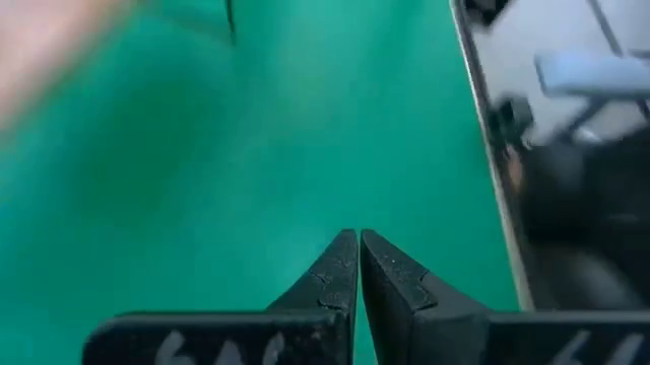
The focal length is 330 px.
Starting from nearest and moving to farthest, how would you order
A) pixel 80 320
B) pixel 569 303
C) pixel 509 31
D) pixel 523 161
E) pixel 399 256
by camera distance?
1. pixel 399 256
2. pixel 80 320
3. pixel 569 303
4. pixel 523 161
5. pixel 509 31

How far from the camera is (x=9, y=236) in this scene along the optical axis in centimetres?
28.9

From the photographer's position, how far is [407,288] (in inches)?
2.60

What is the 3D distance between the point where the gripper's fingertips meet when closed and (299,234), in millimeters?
229

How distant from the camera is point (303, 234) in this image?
33.4 cm

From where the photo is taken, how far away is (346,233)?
0.333ft

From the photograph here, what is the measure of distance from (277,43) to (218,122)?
0.469 ft

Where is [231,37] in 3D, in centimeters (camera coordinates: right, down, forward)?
(-12.5, -19.1, 42.1)

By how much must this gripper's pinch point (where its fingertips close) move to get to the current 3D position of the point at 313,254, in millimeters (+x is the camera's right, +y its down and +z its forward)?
(-25, 50, 217)

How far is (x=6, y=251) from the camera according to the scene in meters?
0.284

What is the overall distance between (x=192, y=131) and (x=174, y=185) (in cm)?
6.6

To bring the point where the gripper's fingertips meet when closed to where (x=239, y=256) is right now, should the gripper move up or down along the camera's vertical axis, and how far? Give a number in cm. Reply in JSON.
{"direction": "down", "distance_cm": 4.8}

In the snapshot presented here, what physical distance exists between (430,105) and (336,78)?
12.8 centimetres

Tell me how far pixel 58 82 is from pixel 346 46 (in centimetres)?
34.4

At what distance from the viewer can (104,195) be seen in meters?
0.317

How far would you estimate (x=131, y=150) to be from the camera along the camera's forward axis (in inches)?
13.36

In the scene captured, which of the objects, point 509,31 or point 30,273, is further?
point 509,31

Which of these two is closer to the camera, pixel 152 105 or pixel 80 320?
pixel 80 320

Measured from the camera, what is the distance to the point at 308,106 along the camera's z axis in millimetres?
398

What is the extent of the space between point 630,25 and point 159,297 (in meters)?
2.863

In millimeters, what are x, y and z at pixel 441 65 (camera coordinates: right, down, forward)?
(161, -172, 467)

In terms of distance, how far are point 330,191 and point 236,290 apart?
0.453 ft

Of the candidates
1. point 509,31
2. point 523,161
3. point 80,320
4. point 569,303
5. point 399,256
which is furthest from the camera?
point 509,31

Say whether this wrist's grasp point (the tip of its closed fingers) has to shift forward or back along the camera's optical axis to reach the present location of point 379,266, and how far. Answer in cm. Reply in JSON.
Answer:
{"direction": "back", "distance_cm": 3.1}

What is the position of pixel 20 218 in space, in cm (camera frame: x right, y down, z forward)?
(-27.9, 3.0, 29.6)

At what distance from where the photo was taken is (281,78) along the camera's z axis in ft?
1.340

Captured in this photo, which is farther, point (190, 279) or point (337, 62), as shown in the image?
point (337, 62)
